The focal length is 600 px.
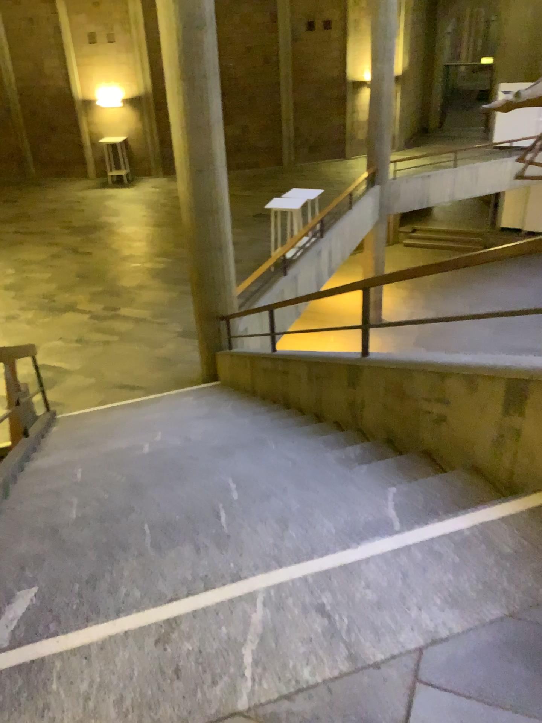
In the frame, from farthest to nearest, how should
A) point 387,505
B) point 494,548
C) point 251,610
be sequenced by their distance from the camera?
point 387,505 > point 494,548 > point 251,610

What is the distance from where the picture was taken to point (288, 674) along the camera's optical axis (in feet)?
4.62

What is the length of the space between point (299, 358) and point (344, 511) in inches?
80.7

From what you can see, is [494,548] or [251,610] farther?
[494,548]

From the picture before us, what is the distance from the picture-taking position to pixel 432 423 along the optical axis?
2561 mm

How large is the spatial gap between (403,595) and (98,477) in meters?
2.17

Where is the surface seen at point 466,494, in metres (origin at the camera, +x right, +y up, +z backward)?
(0.69, -0.50, -2.14)

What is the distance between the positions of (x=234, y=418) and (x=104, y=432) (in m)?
1.05

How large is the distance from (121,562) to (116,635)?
51 centimetres

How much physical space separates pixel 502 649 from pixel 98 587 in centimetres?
117

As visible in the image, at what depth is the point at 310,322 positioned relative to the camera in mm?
4148

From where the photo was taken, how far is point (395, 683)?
1380 millimetres

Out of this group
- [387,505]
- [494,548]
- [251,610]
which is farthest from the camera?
[387,505]

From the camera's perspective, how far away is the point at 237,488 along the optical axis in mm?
2680

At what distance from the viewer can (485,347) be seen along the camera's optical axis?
2.70m

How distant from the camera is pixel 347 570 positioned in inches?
65.9

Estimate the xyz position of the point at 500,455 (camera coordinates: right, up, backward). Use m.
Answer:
(0.81, -0.35, -2.11)

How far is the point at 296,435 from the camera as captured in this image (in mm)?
3570

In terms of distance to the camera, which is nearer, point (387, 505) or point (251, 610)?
point (251, 610)

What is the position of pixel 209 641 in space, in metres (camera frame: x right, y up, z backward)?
(-0.15, -0.72, -1.51)

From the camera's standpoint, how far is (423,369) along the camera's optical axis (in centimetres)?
250

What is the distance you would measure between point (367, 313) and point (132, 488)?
1.52 metres

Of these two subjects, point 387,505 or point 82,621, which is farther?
point 387,505
